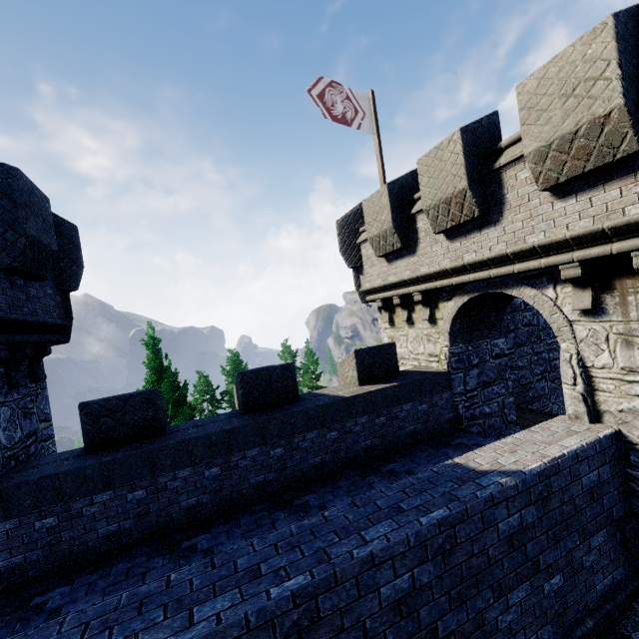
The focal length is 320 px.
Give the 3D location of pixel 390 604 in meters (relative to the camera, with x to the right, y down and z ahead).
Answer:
(0.80, 3.20, 3.59)

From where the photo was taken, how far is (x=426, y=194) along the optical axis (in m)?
7.50

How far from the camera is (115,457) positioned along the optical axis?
225 inches

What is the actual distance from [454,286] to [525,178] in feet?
9.83

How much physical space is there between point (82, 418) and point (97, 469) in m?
1.07

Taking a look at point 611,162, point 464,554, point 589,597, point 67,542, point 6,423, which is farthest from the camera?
point 6,423

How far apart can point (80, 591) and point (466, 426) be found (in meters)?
8.79

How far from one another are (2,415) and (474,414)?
423 inches

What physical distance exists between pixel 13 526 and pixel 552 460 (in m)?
8.52

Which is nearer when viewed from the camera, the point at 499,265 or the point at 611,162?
the point at 611,162

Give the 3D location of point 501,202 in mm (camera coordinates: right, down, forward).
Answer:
(3649, -2349, 6398)

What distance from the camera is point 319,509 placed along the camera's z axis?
614 centimetres

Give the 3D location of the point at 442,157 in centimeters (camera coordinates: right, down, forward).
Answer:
(268, -352, 694)

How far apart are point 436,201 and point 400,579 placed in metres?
6.94

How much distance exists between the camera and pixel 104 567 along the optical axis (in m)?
5.39

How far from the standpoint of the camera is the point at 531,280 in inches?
257

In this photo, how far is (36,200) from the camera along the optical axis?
6.21 meters

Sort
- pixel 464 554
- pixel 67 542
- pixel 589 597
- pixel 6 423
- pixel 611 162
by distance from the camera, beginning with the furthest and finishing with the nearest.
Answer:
pixel 6 423, pixel 67 542, pixel 589 597, pixel 611 162, pixel 464 554

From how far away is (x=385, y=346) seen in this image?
28.7 ft

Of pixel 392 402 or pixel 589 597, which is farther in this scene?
pixel 392 402

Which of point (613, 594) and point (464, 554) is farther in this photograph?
point (613, 594)

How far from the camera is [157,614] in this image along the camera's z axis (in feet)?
10.1

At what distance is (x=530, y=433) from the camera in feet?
18.8
